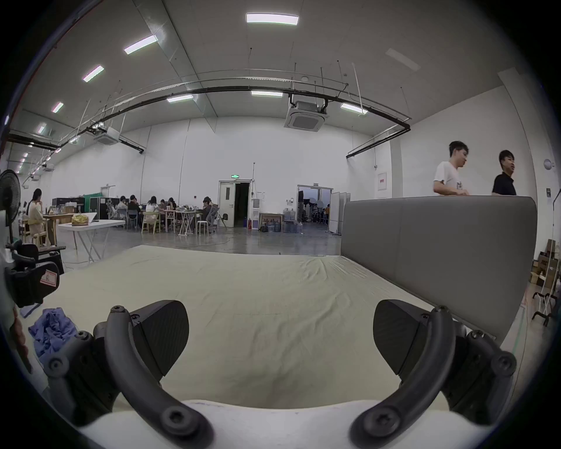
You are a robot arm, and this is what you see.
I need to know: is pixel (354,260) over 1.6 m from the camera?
No
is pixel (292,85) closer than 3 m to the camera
No
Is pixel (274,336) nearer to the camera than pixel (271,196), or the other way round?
Pixel (274,336)
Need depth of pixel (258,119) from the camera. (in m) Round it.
Approx. 6.9 m
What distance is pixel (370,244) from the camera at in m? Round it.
Approx. 1.1 m
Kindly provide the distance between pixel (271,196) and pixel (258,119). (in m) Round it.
Approx. 3.8 m
